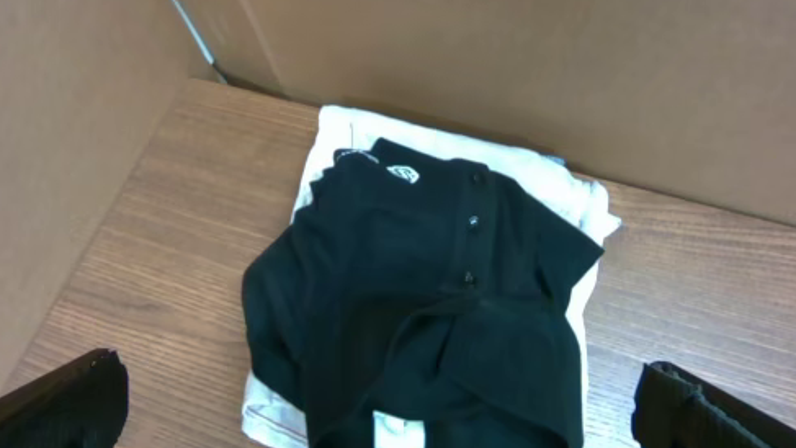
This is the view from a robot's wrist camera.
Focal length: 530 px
Is the black fabric near (407,288) on the gripper's right or left side? Reply in plain English.

right

I'm the arm. In my wrist camera, how far is the small white tag near (396,434) above or below where I'm pointing? I need it in metres. Reply in plain English.

0.199 m down.

Give me the side offset to the small white tag near (396,434), measured from the fingertips. I need it in metres. Reply in plain English.

Around 0.007 m to the right.

